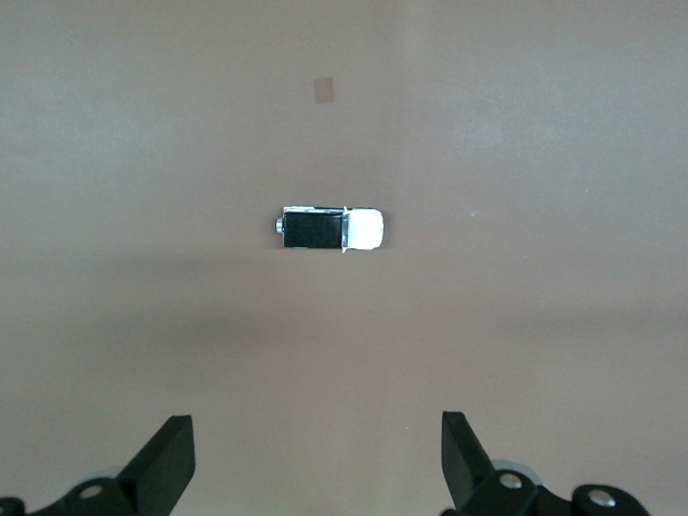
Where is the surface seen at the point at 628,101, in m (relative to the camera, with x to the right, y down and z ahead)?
(0.356, -0.195, 0.519)

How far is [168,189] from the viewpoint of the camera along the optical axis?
54.2cm

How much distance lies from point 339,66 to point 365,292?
0.287 meters

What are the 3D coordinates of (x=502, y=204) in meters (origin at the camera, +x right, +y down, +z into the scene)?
(0.205, -0.070, 0.543)

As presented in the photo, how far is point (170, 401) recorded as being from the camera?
1.958 feet

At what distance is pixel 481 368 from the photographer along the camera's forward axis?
585 mm

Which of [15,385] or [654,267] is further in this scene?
[15,385]

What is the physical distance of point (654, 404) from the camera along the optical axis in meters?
0.595

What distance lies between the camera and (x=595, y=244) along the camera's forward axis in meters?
0.552

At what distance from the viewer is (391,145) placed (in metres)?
0.531

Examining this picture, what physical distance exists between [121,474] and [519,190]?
53.4 cm

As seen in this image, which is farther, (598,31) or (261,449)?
(261,449)

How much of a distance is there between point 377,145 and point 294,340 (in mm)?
283

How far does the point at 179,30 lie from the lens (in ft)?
1.662

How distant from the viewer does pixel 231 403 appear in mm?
597

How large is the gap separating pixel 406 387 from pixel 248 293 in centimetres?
25.8

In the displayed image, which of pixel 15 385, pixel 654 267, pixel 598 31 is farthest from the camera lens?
pixel 15 385

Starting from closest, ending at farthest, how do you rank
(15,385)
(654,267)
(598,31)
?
1. (598,31)
2. (654,267)
3. (15,385)

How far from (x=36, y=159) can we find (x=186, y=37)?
0.249 m

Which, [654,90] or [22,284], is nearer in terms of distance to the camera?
[654,90]

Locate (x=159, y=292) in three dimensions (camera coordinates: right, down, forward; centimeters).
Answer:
(-24.9, 4.6, 56.7)

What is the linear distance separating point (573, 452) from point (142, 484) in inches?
26.48

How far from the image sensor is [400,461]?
0.614 meters
